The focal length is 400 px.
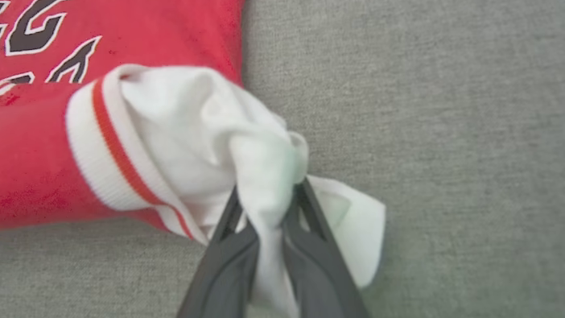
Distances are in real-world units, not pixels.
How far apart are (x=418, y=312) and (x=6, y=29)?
25.5cm

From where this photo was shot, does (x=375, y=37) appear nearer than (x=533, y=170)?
No

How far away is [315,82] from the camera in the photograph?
6.25 inches

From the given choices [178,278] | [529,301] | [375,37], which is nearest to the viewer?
[529,301]

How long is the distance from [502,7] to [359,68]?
6.3 cm

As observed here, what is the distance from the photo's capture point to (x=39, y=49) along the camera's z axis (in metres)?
0.201

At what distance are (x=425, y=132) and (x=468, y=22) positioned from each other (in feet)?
0.177

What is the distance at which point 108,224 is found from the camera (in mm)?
151

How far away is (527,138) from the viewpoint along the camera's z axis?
134 mm

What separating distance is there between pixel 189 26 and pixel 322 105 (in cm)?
7.9

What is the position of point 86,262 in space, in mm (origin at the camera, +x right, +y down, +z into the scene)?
(-74, 39, 146)

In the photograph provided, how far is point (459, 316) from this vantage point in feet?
0.382

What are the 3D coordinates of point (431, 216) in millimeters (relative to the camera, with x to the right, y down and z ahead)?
(48, 18, 129)

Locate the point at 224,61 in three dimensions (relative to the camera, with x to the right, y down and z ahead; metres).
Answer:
(-0.024, -0.041, 0.165)

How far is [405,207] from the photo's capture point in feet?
0.432

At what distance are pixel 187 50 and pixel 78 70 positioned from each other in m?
0.057

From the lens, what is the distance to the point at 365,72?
0.514ft

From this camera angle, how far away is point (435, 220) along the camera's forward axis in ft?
0.422

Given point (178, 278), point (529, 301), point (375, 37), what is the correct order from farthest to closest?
point (375, 37) → point (178, 278) → point (529, 301)

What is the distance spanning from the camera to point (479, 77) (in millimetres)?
147

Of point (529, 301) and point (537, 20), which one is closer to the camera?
point (529, 301)

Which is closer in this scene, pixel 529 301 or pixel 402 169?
pixel 529 301
